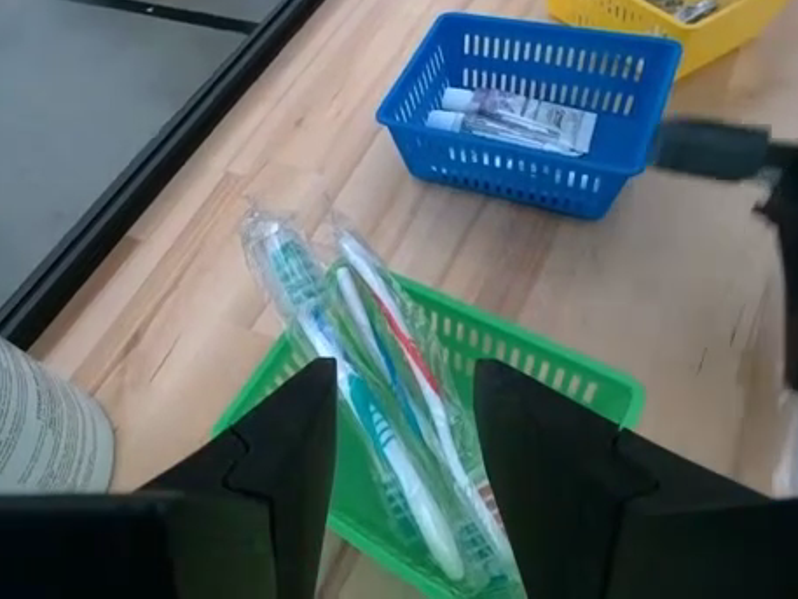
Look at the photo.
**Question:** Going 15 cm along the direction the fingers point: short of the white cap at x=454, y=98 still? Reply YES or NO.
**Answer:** YES

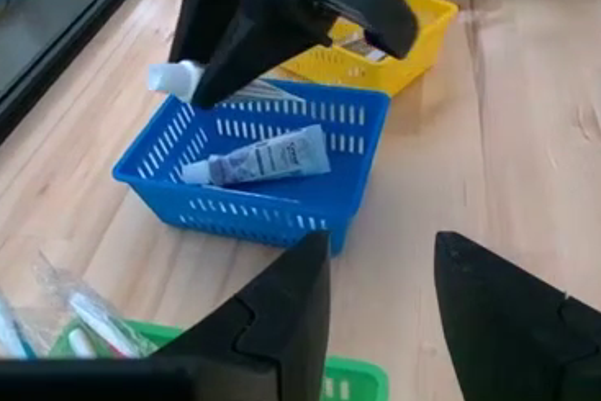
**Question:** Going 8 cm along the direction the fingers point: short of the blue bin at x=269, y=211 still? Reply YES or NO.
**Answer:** YES

